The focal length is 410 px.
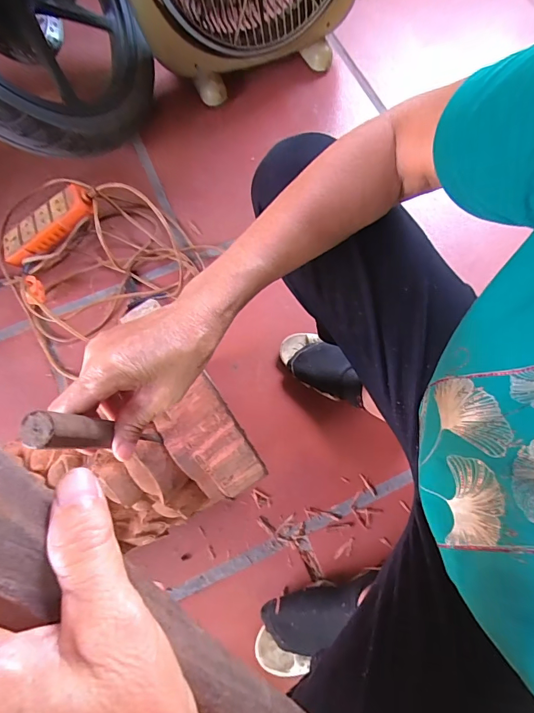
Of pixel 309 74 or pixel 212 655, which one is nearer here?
pixel 212 655

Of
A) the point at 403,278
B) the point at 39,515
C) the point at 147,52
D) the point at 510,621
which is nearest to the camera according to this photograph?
the point at 39,515

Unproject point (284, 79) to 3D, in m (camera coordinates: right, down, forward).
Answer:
(0.039, -0.595, 0.875)

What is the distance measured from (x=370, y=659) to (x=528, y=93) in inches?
15.71

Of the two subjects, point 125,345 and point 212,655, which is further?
point 125,345

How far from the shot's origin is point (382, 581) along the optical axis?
40.9cm

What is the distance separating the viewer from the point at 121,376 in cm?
27.2

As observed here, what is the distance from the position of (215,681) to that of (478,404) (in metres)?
0.22

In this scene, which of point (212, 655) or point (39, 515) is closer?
point (39, 515)

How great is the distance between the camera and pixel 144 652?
14.5cm

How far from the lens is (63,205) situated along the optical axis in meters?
0.69

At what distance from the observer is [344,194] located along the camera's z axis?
318 millimetres

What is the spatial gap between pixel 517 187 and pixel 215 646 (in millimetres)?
304

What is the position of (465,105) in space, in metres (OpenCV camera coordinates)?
(0.131, -0.165, 0.263)

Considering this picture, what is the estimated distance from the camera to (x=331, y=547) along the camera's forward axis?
0.62m

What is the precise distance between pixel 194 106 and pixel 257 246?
2.364 ft

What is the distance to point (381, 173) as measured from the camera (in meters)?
0.32

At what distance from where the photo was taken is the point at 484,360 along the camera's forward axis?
263 mm

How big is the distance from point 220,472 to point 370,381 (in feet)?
0.65

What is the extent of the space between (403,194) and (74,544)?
0.34 meters

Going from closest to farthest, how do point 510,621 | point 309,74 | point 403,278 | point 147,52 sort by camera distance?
point 510,621, point 403,278, point 147,52, point 309,74

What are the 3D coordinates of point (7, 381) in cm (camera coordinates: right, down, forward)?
(-44.8, 4.4, 72.6)

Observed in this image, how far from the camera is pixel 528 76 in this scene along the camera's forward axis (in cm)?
22.6
